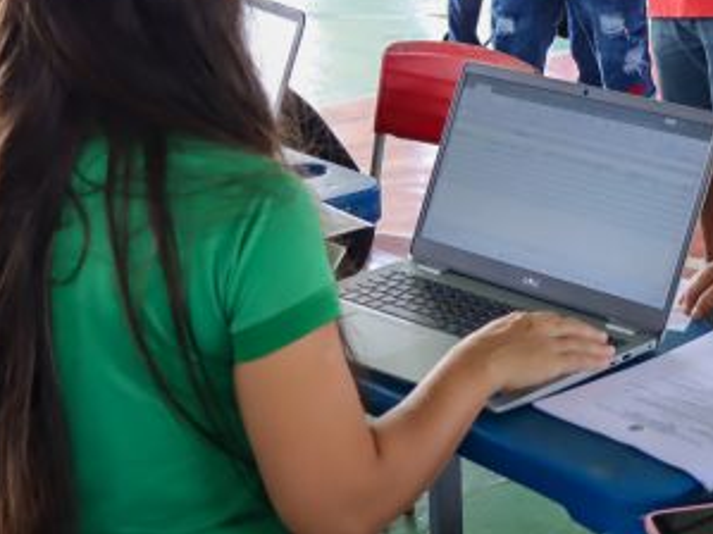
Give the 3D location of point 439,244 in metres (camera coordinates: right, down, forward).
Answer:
(0.11, -0.03, 2.28)

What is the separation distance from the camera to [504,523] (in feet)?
10.2

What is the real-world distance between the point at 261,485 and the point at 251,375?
7.1 inches

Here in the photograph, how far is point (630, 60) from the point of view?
13.5 feet

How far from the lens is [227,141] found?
155cm

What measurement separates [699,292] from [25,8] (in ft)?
2.95

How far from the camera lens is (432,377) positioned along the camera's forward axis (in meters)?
1.72

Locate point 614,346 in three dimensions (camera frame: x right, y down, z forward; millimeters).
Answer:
(303, 95, 1973)

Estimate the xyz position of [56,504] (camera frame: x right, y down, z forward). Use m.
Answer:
(-0.27, 0.21, 1.57)

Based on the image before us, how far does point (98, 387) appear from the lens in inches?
61.5

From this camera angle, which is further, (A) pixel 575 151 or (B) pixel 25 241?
(A) pixel 575 151

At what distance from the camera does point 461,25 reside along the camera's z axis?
519 centimetres

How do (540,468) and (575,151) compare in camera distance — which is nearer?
(540,468)

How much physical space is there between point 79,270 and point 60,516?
227 millimetres

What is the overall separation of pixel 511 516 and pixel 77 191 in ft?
5.84

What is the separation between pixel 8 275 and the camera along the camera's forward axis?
1.52m

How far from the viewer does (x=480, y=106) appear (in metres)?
2.23

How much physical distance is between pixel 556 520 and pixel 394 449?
5.08ft

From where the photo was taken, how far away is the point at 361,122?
560 cm

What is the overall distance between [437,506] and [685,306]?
51 cm
